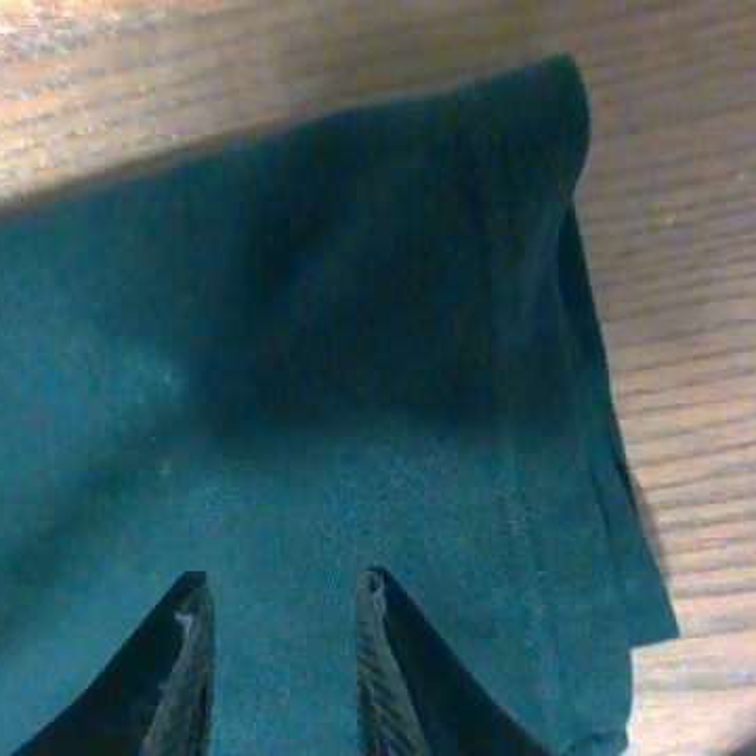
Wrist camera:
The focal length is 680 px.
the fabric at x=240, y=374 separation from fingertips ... 65 millimetres.
